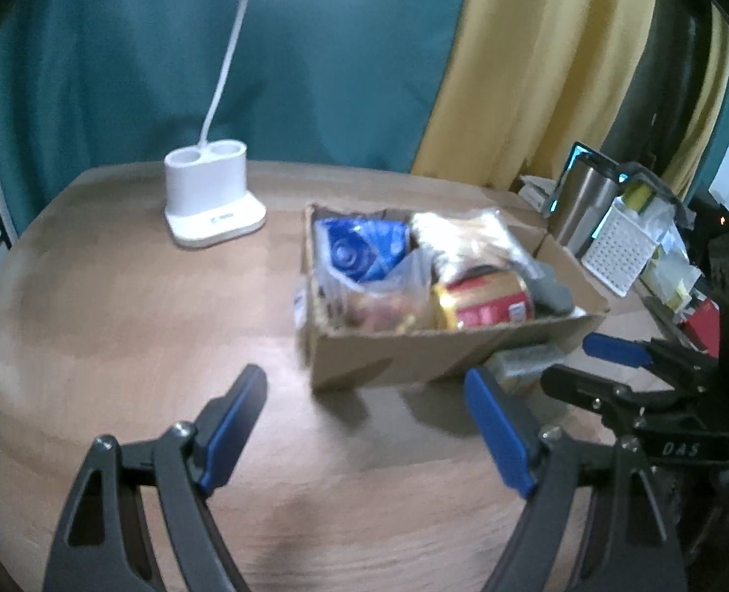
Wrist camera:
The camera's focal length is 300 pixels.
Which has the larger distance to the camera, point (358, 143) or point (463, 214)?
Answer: Point (358, 143).
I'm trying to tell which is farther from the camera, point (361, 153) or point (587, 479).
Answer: Point (361, 153).
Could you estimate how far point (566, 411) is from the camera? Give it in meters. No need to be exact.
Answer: Around 0.20 m.
